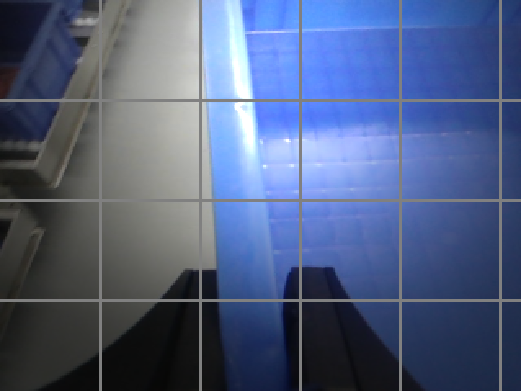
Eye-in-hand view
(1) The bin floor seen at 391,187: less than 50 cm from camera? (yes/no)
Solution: Yes.
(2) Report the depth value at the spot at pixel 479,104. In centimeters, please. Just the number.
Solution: 38.8
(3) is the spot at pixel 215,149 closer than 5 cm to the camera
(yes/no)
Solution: No.
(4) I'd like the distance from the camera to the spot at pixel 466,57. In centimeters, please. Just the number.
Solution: 44.7
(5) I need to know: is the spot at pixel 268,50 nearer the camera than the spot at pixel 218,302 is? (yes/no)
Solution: No.
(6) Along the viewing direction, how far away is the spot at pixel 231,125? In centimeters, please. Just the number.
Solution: 10.2
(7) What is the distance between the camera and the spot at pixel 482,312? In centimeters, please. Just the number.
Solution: 26.0
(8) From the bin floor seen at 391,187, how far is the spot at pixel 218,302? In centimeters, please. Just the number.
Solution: 20.9
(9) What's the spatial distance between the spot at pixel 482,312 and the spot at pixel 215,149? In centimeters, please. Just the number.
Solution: 24.7
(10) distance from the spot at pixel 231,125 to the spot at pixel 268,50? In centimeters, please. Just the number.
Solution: 26.8
